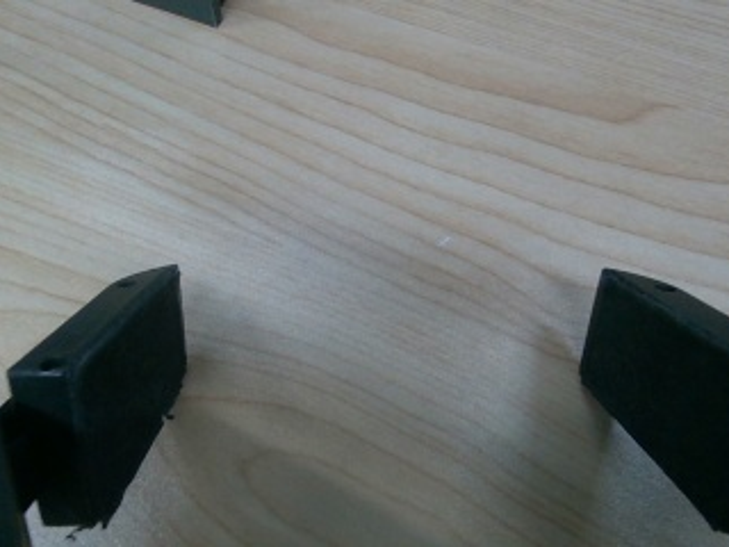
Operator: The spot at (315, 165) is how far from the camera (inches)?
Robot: Depth: 4.9 inches.
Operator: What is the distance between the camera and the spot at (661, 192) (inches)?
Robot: Somewhere near 5.0 inches.
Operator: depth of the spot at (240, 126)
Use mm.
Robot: Approximately 130 millimetres.
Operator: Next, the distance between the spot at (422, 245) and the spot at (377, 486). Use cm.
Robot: I'd say 5.3 centimetres.
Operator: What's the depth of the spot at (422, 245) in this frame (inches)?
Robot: About 4.6 inches from the camera.
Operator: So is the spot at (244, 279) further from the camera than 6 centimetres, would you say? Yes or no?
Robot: yes
